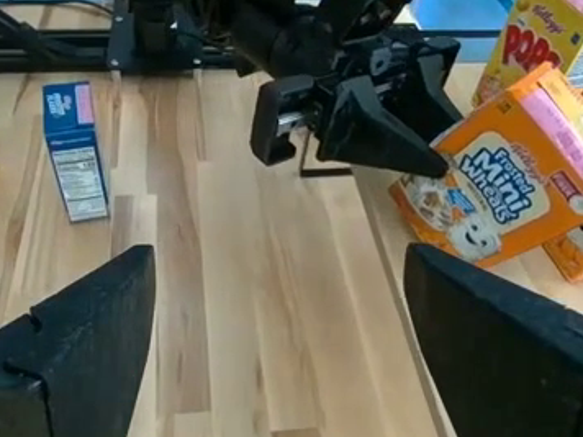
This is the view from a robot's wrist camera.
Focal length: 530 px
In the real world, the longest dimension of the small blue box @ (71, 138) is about 5 inches.
